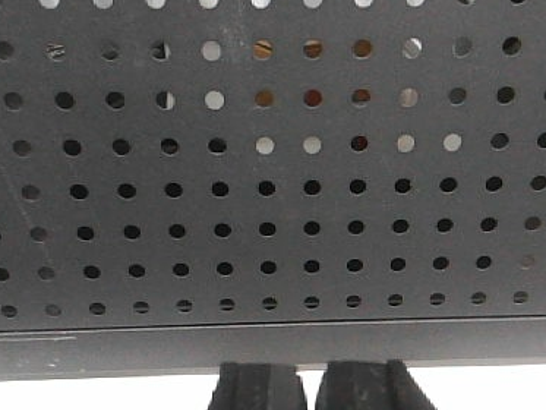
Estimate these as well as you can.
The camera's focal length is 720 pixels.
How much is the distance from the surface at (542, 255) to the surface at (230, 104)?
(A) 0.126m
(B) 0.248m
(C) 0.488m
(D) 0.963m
(A)
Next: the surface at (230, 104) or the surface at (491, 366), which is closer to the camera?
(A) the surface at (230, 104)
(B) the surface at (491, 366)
(A)
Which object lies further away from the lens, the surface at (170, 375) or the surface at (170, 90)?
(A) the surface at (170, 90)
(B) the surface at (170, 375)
(B)
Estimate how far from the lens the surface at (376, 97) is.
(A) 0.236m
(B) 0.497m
(A)
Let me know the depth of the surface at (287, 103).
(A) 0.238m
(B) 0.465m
(A)
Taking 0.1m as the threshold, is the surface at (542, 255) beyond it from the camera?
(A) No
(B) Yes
(B)
